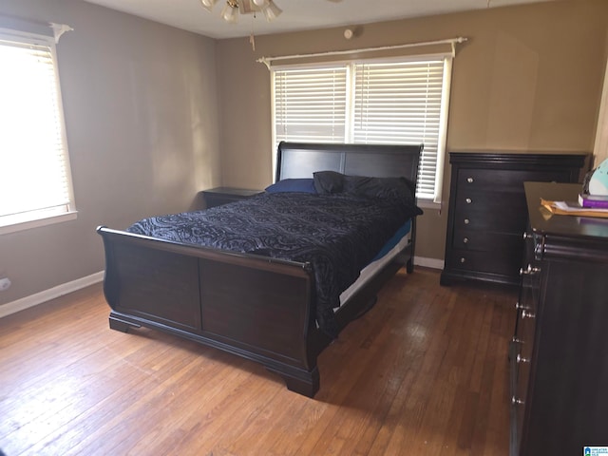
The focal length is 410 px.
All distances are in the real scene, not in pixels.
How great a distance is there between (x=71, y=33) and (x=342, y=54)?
246 centimetres

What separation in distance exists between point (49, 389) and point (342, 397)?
1.60m

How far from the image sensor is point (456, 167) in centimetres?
351

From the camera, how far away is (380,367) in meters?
2.48

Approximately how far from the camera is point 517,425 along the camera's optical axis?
1.64m

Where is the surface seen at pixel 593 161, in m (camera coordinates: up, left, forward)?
(0.52, -2.25, 3.19)

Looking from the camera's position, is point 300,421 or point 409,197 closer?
point 300,421

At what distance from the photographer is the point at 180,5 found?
353 centimetres

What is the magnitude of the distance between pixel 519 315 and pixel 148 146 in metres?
3.62

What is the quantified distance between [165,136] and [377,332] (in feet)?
9.87

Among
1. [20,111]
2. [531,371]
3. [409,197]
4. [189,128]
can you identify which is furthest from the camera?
[189,128]

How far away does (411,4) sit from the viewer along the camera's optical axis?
135 inches

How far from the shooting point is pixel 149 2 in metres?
3.46

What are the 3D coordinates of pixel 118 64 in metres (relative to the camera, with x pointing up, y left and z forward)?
(1.50, 1.70, 3.76)

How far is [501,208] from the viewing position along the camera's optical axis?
3416 millimetres

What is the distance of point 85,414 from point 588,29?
4.37m

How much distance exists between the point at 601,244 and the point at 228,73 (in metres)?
4.57

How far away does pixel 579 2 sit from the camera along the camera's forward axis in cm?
327

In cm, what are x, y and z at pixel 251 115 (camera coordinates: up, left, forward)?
(135, 63, 492)

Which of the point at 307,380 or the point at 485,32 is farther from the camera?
the point at 485,32

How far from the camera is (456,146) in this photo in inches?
154

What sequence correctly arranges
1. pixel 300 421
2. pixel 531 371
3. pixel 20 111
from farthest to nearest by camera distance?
pixel 20 111, pixel 300 421, pixel 531 371

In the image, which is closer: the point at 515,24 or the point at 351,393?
the point at 351,393
